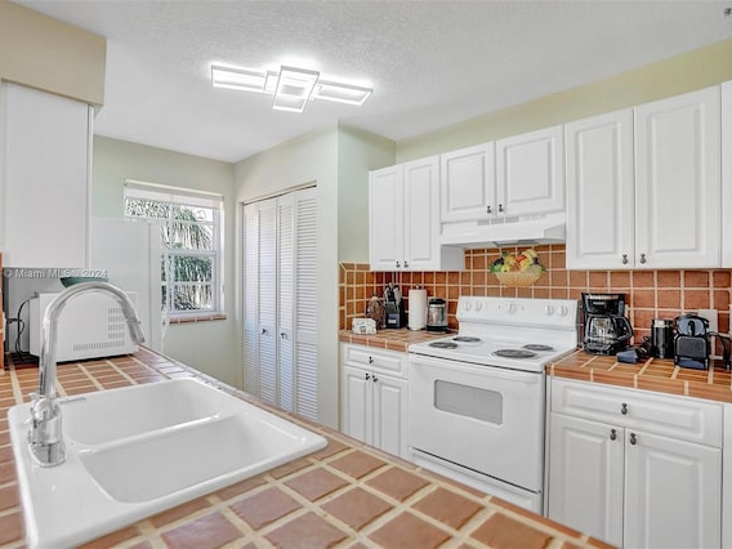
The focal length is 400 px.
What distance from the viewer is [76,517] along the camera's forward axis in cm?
59

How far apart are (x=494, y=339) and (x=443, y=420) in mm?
677

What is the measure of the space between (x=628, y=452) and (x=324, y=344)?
1.93 meters

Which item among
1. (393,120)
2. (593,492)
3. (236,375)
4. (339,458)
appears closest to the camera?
(339,458)

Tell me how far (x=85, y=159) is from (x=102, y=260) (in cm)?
95

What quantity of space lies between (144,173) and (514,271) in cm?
305

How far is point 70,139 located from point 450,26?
1.75 meters

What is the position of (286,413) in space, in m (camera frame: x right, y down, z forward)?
(-0.22, 0.38, 1.11)

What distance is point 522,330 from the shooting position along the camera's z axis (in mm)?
2486

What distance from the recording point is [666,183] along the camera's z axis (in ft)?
6.12

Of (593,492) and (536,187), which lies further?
(536,187)

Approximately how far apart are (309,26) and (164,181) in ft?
7.59

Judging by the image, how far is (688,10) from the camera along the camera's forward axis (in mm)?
1712

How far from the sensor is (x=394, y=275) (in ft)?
10.9

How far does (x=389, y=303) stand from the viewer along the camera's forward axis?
310cm

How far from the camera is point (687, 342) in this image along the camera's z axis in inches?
69.7

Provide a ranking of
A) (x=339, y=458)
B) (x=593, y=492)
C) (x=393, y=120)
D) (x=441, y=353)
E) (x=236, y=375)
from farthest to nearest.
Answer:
(x=236, y=375) → (x=393, y=120) → (x=441, y=353) → (x=593, y=492) → (x=339, y=458)

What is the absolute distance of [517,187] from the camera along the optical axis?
2335mm

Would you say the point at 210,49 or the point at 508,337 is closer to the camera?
the point at 210,49

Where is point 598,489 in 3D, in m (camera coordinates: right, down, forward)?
(0.98, 0.90, 1.73)

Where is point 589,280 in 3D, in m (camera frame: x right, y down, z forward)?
(1.27, 0.03, 2.34)

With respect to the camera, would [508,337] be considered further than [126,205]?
No

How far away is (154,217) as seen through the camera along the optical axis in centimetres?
354
